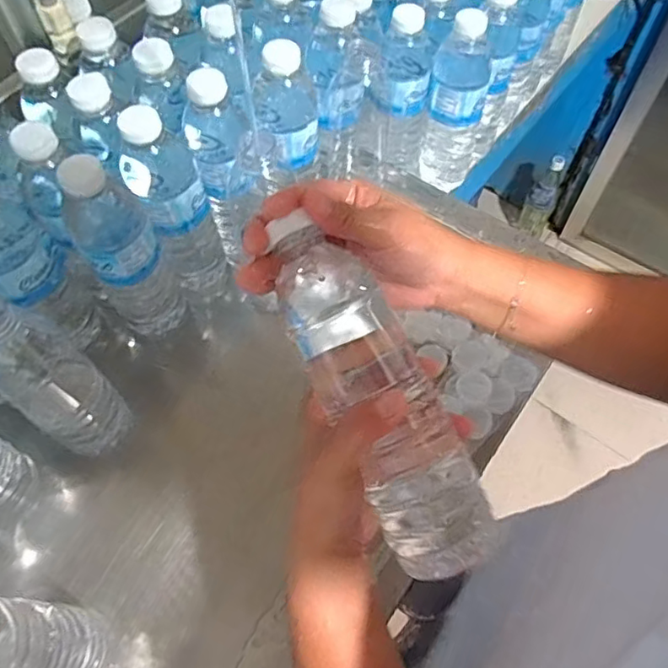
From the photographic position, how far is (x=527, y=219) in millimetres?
1723

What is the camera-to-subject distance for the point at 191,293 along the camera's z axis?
0.595 meters

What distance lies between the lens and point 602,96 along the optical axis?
4.450 feet

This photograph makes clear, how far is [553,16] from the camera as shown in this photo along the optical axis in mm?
679

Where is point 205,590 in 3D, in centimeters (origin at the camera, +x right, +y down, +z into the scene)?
(-10.5, 21.0, 47.0)

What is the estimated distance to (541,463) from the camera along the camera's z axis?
138.1 cm

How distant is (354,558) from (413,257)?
0.176 m

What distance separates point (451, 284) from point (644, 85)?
1.239 m

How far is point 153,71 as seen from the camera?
0.473 m

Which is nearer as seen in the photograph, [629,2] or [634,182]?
[629,2]

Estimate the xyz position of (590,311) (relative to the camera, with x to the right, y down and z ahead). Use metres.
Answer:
(0.163, -0.014, 0.363)

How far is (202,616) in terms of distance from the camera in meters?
0.461

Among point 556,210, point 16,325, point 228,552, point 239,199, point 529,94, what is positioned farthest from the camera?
point 556,210

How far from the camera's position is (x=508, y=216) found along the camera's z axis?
179.9cm

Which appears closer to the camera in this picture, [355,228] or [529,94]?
[355,228]

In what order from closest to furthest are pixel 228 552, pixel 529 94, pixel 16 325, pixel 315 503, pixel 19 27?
pixel 315 503 < pixel 16 325 < pixel 228 552 < pixel 19 27 < pixel 529 94

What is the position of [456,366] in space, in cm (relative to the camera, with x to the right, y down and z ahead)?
(11.6, 3.1, 54.1)

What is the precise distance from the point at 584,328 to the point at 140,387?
18.50 inches

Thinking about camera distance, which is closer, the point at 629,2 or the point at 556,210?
the point at 629,2

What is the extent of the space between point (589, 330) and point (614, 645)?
19.6 cm

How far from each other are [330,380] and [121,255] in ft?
0.727

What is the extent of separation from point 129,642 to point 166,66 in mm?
468

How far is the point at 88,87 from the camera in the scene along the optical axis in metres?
0.455
